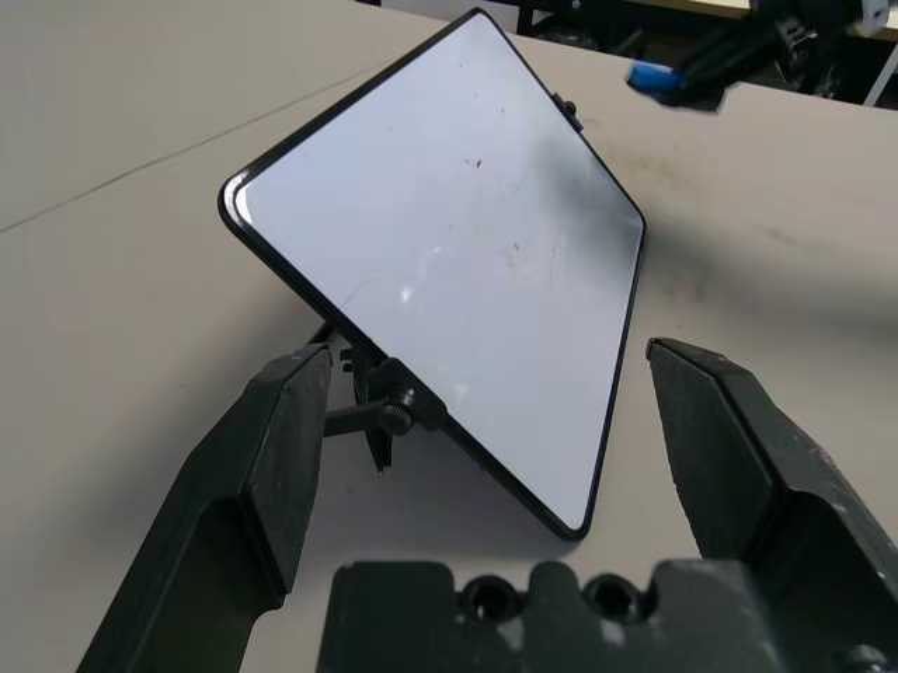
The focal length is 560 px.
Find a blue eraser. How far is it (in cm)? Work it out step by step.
Position in the image: (647, 76)
Opposite edges: (629, 75), (681, 75)
Span in the image = 681 - 629 = 52 px
Physical span ~ 3.0 cm
Distance from the camera = focal length * physical span / span in the image = 560 * 3.0 / 52 = 32.3 cm
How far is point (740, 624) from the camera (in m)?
0.05
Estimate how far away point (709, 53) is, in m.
0.32
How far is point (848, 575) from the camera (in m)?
0.07
